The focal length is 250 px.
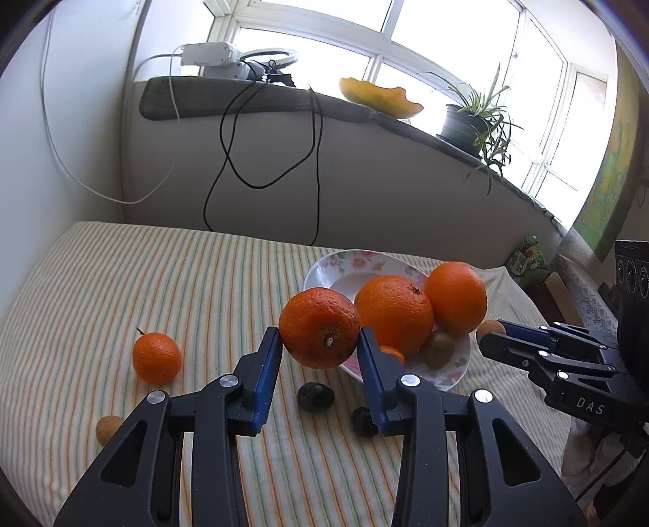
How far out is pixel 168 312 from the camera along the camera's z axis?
18.3 cm

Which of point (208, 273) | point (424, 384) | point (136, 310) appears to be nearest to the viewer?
point (424, 384)

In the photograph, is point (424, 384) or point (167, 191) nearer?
point (424, 384)

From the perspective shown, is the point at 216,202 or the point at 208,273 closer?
the point at 208,273

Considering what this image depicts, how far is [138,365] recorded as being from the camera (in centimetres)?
12.1

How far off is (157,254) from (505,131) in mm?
758

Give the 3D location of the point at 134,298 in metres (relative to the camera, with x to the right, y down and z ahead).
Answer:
(-0.166, 0.026, 0.177)

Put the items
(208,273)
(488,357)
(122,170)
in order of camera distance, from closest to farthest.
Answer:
(488,357), (208,273), (122,170)

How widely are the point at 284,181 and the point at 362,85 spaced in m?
0.240

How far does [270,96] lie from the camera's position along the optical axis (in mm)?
329

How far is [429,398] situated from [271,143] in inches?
16.65

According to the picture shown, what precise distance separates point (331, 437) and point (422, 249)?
56.7cm

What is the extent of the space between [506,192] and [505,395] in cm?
59.3

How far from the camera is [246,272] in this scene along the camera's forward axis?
0.244 metres

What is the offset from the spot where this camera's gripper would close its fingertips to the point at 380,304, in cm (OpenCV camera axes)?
(4.6, -0.8, 5.3)

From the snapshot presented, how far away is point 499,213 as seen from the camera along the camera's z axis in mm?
586

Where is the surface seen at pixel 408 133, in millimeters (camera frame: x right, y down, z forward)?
(172, -263, 412)

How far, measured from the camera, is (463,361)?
0.188 metres

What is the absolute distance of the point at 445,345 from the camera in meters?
0.185

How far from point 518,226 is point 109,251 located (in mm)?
1007

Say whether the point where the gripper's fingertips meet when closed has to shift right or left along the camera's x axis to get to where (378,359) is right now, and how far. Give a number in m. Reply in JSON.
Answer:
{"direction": "right", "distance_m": 0.023}

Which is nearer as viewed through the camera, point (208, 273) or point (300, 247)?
point (208, 273)

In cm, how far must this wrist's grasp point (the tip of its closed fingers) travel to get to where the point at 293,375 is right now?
6.7

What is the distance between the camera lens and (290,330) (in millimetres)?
107

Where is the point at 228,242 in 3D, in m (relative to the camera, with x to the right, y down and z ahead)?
(-0.105, -0.031, 0.272)

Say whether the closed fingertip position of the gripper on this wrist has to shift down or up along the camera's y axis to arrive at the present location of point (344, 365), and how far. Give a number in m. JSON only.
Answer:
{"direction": "down", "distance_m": 0.029}

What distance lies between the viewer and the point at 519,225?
633 mm
